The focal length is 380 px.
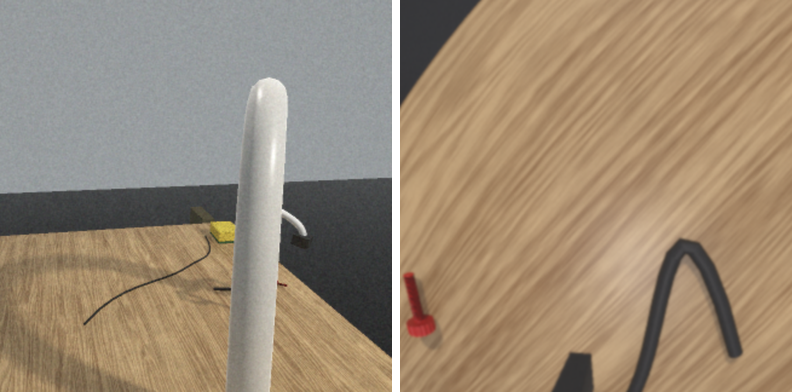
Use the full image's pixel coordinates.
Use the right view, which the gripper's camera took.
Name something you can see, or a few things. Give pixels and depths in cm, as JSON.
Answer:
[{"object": "bolt", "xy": [420, 318], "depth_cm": 16.1}]

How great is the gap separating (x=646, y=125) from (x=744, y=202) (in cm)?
5.0

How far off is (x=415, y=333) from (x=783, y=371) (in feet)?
0.567

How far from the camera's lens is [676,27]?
13.5 centimetres

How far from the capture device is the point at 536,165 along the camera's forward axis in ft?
0.493

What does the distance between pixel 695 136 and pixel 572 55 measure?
0.188 ft

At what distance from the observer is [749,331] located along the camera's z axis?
5.90 inches

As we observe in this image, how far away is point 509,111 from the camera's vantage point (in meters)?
0.148

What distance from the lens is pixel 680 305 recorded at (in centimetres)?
15.2

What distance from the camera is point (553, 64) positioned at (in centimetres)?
14.3

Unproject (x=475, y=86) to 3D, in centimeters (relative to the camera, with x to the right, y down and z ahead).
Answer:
(-5.1, -4.5, 14.9)

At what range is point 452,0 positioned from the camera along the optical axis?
1.019m

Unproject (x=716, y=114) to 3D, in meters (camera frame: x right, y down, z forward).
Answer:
(0.046, -0.031, 0.138)

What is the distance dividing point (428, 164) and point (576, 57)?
78 mm

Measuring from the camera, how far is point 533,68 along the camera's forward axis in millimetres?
144
